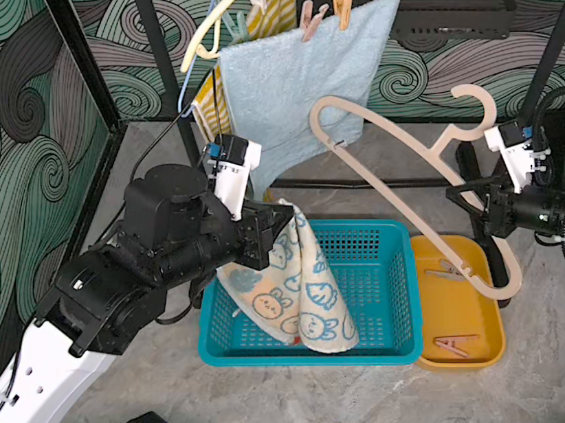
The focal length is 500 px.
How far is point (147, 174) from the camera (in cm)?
46.1
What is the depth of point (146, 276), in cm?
45.9
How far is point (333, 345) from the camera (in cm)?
73.7
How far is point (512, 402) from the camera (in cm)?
82.1
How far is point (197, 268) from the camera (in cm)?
50.8
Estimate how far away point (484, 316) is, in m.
0.902
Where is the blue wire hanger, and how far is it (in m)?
(207, 17), 0.553 m
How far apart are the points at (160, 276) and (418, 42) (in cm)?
84.3
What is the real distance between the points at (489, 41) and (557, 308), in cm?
58.0
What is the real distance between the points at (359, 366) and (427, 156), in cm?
39.3
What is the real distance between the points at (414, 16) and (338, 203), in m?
0.465
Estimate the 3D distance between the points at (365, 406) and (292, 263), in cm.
31.3
